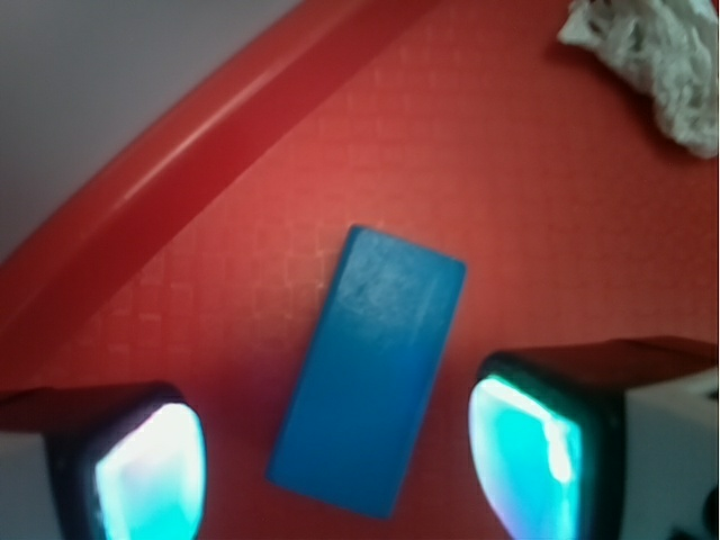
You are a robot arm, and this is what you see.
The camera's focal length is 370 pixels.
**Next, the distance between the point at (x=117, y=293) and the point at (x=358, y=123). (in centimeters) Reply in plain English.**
roughly 8.0 cm

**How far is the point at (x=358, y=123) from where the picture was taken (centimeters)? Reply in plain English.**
Approximately 10.4 cm.

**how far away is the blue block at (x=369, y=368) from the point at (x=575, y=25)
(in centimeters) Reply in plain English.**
The distance is about 12.0 cm.

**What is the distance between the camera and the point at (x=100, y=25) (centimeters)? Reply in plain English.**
Looks like 9.9 cm.

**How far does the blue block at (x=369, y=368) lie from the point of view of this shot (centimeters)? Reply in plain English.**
Approximately 8.5 cm.

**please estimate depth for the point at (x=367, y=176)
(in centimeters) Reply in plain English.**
Estimated at 10.3 cm.

